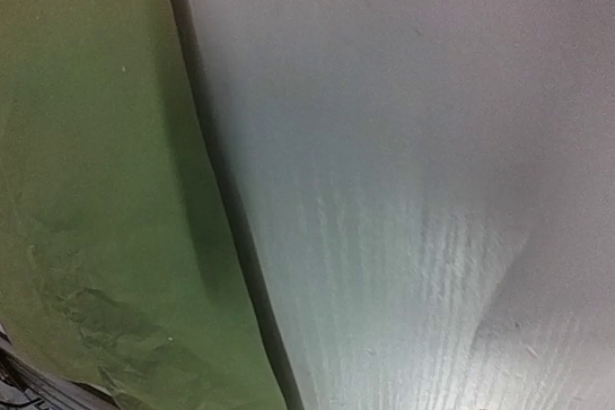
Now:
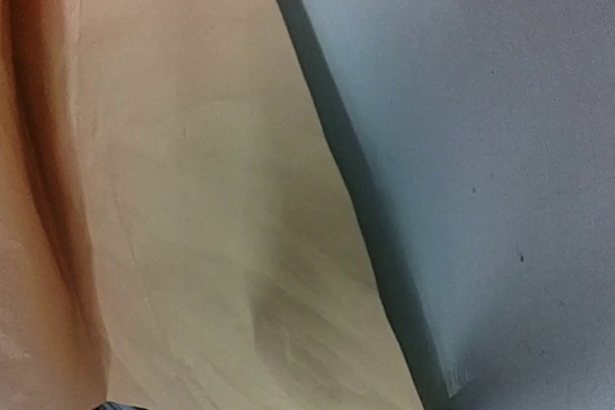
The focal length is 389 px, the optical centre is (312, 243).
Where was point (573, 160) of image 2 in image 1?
[575, 287]
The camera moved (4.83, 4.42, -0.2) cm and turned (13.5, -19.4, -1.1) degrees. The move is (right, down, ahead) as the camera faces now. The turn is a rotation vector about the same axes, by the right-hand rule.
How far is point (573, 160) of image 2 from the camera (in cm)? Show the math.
Match in image 1: (575, 287)
Lens distortion: too large to triangulate
Depth ≈ 5.5 cm
